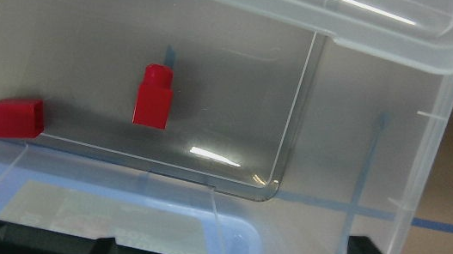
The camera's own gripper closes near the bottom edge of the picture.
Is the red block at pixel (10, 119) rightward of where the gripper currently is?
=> no
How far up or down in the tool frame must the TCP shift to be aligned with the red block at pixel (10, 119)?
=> 0.02 meters up
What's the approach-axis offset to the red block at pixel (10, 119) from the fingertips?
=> 0.19 meters
